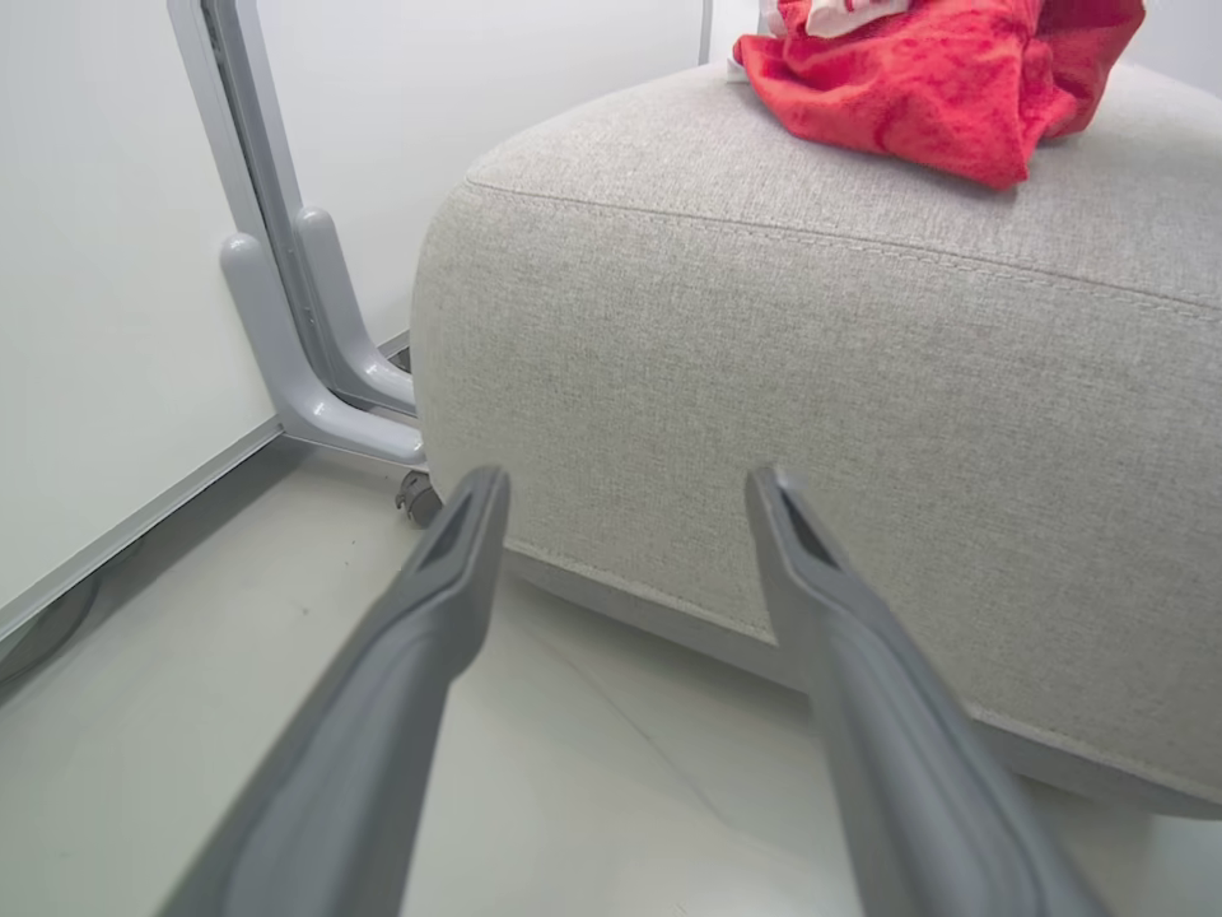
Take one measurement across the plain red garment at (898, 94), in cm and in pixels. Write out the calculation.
Actual size ≈ 14.9 cm
Edge pixels: (759, 94), (1100, 94)
Apparent size = 1100 - 759 = 341 px
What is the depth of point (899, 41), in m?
0.25
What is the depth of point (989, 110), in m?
0.23
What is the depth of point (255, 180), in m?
0.51
